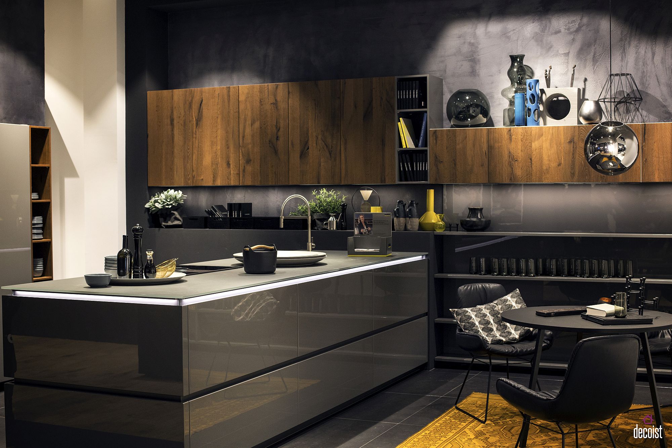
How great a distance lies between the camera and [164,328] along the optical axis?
129 inches

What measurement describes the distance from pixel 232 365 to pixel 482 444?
63.1 inches

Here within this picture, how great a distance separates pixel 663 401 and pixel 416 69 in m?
3.50

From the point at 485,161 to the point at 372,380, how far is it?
7.02 feet

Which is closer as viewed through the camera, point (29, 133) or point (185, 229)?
point (29, 133)

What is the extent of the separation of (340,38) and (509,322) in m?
3.68

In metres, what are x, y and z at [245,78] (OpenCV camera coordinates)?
(-0.93, -1.48, 7.18)

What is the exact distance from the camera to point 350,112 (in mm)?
6402

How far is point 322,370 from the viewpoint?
4426 millimetres

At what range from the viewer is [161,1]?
7102 millimetres

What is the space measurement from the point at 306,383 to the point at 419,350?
6.28 ft

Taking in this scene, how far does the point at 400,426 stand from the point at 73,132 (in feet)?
15.6

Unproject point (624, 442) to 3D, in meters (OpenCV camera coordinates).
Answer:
(1.69, 1.27, 4.12)

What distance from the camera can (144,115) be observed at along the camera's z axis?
714 centimetres

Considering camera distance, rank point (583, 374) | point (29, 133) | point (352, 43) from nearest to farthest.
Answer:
point (583, 374) → point (29, 133) → point (352, 43)

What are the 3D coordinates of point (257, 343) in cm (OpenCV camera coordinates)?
(-42, 64, 379)

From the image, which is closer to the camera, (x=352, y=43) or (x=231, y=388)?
(x=231, y=388)

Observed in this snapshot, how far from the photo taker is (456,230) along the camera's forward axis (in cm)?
638

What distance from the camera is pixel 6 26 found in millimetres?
5723

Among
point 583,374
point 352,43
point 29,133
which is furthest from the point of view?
point 352,43

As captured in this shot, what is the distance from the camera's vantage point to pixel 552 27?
6.14 m

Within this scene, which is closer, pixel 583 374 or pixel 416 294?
pixel 583 374

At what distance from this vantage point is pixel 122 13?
7.15m
